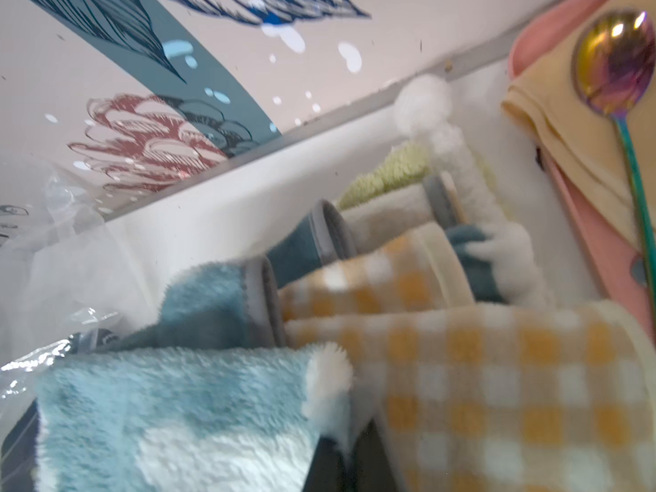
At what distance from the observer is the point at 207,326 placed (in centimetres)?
15.5

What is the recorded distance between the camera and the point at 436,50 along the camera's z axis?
0.28 metres

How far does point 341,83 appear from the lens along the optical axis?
1.024 ft

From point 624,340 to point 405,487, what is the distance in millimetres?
94

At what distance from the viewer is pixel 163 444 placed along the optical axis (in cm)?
12.8

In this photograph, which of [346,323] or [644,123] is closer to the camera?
[346,323]

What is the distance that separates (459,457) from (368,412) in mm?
41

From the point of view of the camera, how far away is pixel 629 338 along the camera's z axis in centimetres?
10.5

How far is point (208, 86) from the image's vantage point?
32.0 centimetres

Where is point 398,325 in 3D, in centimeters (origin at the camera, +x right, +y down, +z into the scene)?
(2.9, 3.0, 12.0)

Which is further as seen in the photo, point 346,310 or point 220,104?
point 220,104

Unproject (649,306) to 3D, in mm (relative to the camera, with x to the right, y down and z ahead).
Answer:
(175, 31, 153)

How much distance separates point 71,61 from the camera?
0.29 meters

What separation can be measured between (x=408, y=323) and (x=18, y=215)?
0.71 metres

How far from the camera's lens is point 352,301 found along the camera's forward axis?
145mm

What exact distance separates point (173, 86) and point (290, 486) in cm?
34.8

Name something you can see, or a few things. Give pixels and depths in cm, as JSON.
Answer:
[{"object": "yellow checked cloth", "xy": [494, 401], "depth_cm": 10.2}, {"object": "rainbow spoon", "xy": [619, 120], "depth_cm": 17.3}]

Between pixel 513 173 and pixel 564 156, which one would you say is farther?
pixel 513 173
